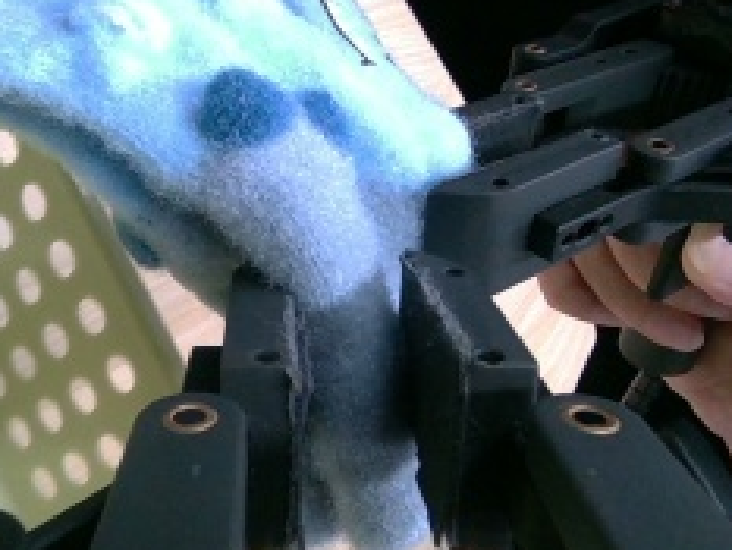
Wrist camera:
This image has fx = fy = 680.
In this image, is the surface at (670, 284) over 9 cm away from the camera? Yes
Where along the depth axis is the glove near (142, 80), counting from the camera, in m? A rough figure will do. Around 0.09 m
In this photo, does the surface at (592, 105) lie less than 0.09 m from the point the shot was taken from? No
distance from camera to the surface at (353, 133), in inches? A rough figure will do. Around 5 in
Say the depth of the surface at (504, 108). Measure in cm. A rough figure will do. Around 16 cm
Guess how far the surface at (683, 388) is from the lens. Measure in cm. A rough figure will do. Around 25 cm
